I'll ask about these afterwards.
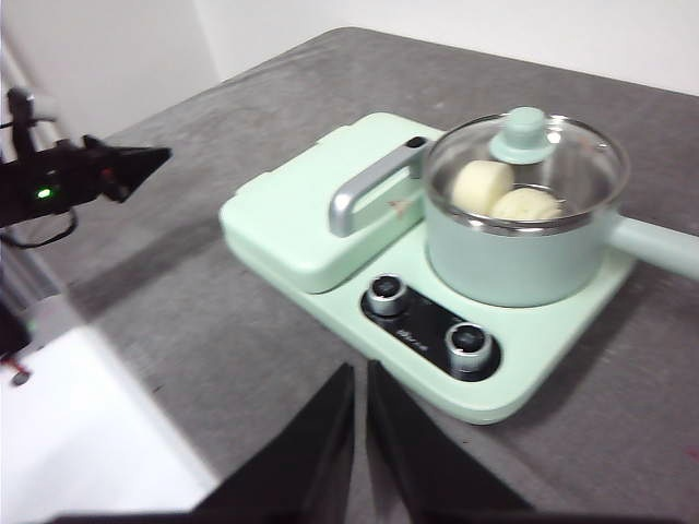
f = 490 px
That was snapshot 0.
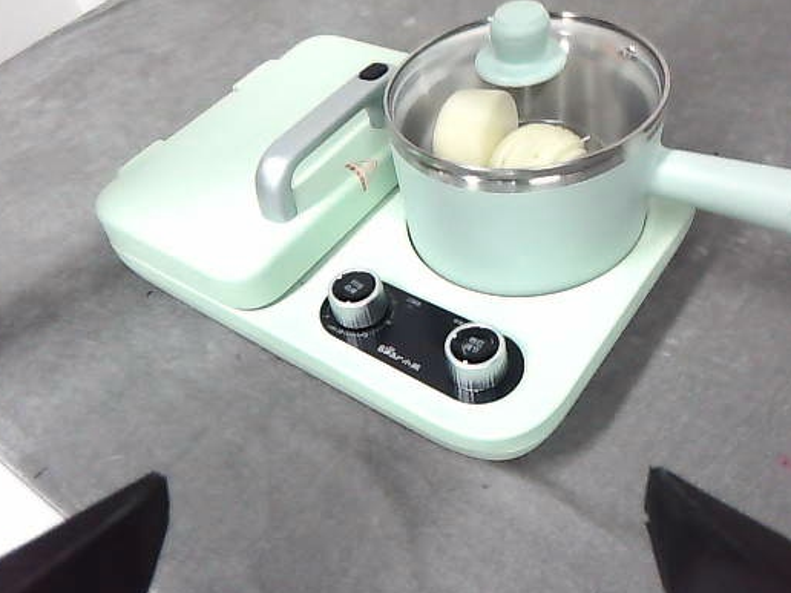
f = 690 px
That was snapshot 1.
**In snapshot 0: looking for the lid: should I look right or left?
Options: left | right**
right

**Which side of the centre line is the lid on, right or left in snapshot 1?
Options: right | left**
right

